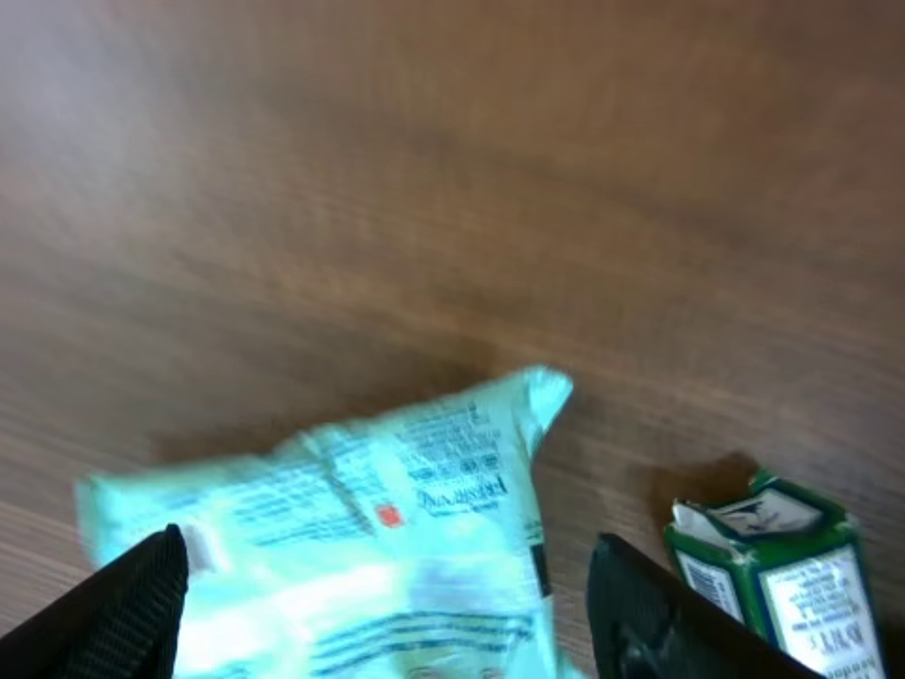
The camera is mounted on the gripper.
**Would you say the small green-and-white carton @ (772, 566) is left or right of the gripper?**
right

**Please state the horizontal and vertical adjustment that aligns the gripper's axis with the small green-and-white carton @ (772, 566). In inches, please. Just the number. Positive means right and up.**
3, -1

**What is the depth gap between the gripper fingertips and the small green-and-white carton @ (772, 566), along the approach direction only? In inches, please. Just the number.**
1

